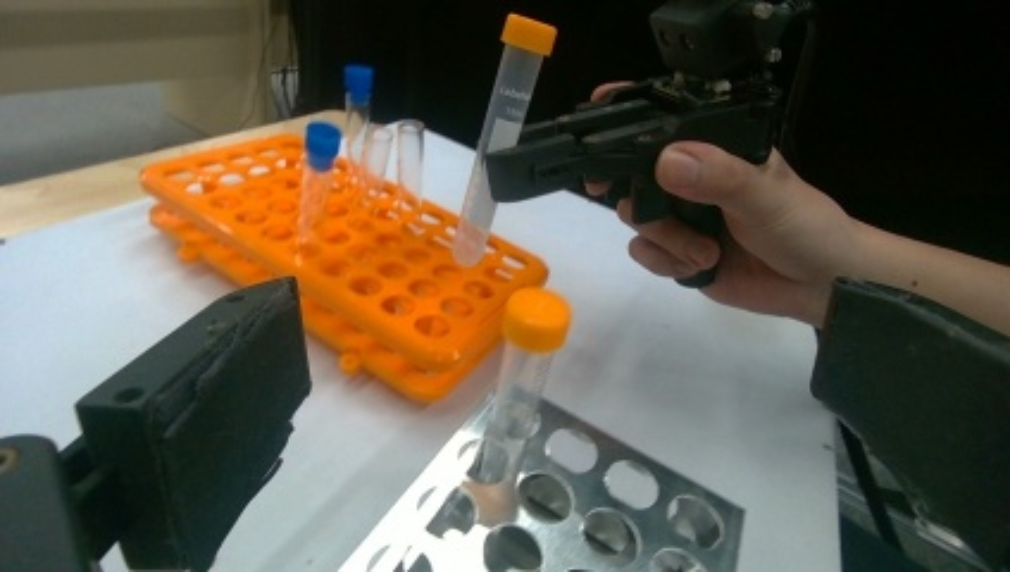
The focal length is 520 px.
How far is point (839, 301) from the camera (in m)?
0.086
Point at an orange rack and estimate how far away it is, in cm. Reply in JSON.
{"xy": [401, 308], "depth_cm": 27.9}
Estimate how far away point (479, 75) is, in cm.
122.3
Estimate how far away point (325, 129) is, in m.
0.239
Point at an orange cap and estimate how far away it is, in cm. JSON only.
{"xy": [537, 313], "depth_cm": 15.8}
